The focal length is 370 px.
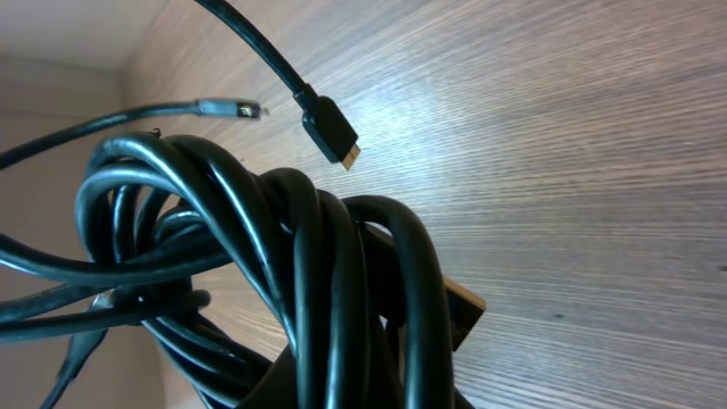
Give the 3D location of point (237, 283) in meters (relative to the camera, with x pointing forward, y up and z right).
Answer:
(0.528, -0.115, -0.175)

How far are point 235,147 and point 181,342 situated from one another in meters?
0.413

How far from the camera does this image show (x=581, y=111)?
214mm

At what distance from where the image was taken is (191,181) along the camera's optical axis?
0.089m

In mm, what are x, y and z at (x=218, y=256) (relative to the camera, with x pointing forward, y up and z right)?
(107, -15, -41)

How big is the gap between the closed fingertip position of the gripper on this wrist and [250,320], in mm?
467

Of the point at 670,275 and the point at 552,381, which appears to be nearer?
the point at 670,275

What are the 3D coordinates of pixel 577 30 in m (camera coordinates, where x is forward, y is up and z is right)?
(0.212, 0.101, 0.126)

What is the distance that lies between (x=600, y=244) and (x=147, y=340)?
92.1 cm

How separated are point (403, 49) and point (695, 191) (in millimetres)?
210

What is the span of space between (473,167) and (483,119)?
34 mm

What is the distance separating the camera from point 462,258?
0.277 meters

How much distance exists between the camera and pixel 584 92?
0.212 m

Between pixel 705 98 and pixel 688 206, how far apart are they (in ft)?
0.175

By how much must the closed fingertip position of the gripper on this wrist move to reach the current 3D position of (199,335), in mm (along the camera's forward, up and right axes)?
(24, -8, -52)

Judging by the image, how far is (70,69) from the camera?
770 mm

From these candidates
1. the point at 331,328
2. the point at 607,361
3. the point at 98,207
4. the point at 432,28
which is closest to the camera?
the point at 331,328

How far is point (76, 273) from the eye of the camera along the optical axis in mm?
106

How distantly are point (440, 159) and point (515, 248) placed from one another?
84 mm

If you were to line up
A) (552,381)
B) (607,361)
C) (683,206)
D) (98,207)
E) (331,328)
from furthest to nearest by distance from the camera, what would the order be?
1. (552,381)
2. (607,361)
3. (683,206)
4. (98,207)
5. (331,328)

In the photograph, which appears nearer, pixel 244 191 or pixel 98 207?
pixel 244 191

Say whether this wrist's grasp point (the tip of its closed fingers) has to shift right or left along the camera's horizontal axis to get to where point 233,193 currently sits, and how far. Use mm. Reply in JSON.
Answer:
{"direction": "left", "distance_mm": 30}

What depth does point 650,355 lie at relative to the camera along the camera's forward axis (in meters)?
0.203

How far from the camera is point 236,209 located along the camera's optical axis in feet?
0.286

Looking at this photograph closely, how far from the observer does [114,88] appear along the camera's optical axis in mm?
821

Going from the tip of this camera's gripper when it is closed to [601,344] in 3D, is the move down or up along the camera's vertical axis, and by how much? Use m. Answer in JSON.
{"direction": "down", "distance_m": 0.050}
